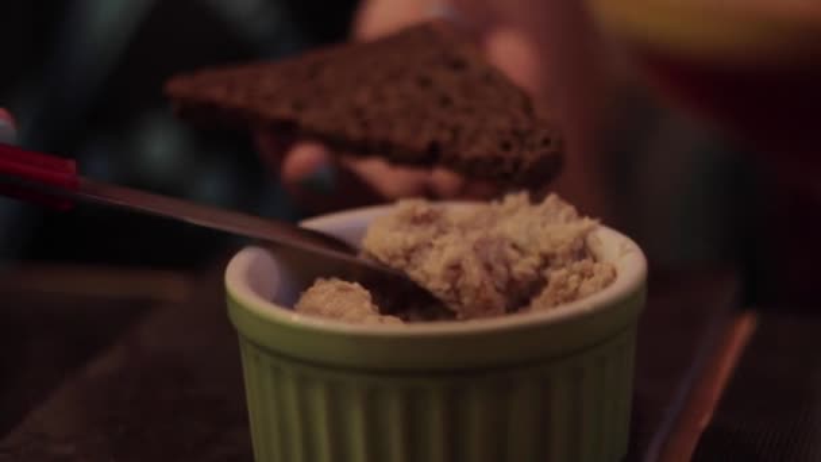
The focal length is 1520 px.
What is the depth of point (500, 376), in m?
0.31
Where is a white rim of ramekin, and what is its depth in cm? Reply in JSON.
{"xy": [513, 320], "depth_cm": 30.5}
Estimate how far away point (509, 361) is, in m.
0.31
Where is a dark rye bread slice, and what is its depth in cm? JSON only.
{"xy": [386, 104], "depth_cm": 40.1}
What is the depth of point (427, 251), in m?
0.34
